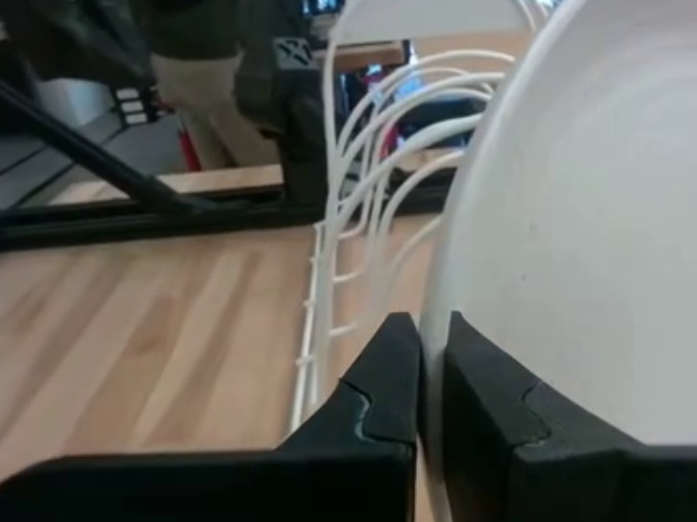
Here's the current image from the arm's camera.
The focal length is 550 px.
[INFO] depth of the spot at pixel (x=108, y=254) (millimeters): 582
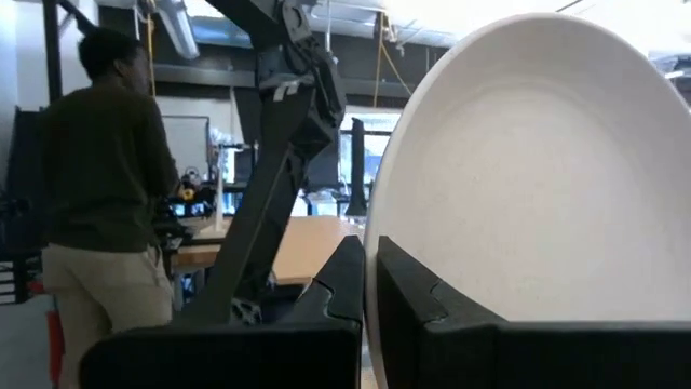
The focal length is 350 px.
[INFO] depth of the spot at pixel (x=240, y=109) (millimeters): 4144
